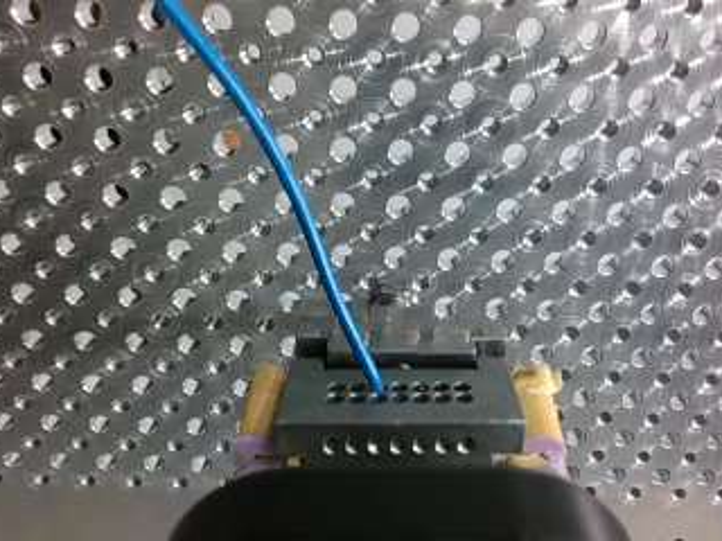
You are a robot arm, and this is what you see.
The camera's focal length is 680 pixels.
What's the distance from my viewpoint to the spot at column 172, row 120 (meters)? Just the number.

0.234

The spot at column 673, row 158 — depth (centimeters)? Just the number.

23.2

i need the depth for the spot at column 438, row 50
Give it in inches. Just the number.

8.7

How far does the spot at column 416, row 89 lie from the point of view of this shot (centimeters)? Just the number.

22.6

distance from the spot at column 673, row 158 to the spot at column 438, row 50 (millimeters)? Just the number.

90

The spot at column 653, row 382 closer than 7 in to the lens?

no

